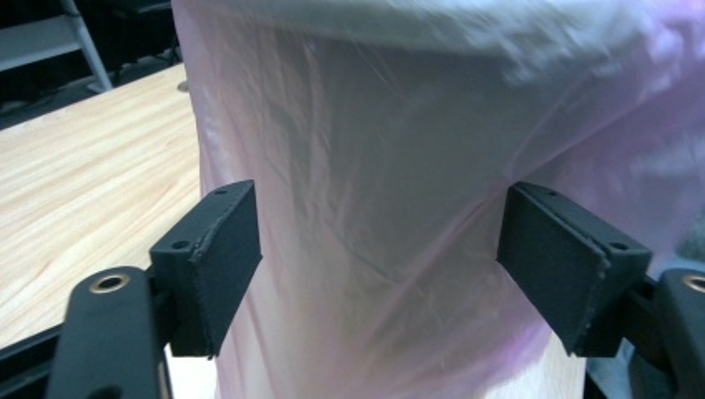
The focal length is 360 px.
Please identify which of the surface at column 561, row 326 and the surface at column 130, row 128 is nearest the camera.
Answer: surface at column 561, row 326
What's the 3D distance the surface at column 130, row 128 to the surface at column 153, row 88 in centimeters?
Answer: 11.1
Give me the range from the camera to the surface at column 345, row 157. Answer in centimeters.
Answer: 12.4
how about the surface at column 409, row 205, is it farther than 4 centimetres from the camera
Reply YES or NO.
Answer: YES
Quick one: depth of the surface at column 113, row 75 in centimeters?
Answer: 198.7
i need the depth for the surface at column 153, row 88
Answer in centimeters.
Answer: 49.8
